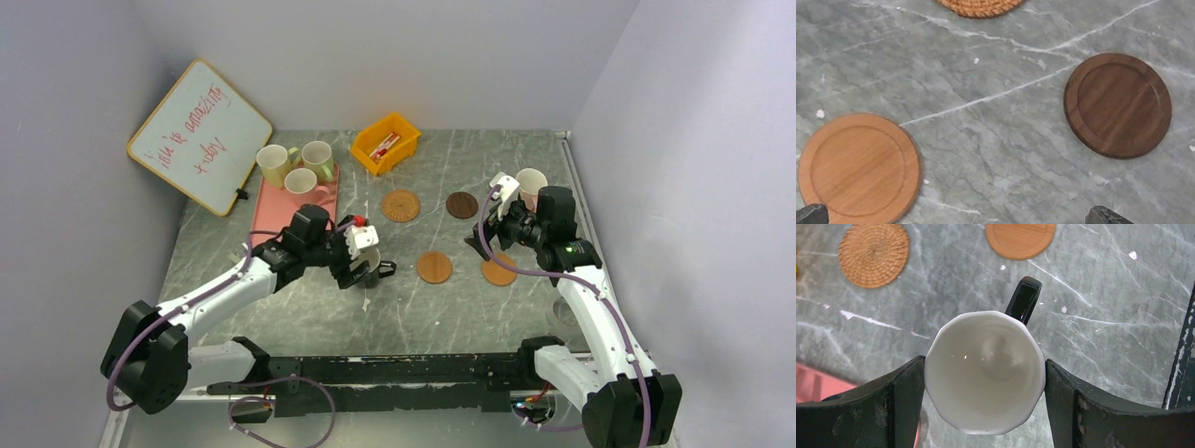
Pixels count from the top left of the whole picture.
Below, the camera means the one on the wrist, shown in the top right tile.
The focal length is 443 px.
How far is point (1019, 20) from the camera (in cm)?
37.3
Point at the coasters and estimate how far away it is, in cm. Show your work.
Position in the image: (1118, 105)
Edge pixels: (1078, 66), (1157, 145)
Apparent size = sqrt((1157 - 1078)^2 + (145 - 66)^2) = 112 px
Physical size ≈ 9.0 cm
Depth = focal length * physical size / apparent size = 443 * 9.0 / 112 = 35.6 cm
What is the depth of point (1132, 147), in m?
0.35
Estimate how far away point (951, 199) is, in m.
0.34
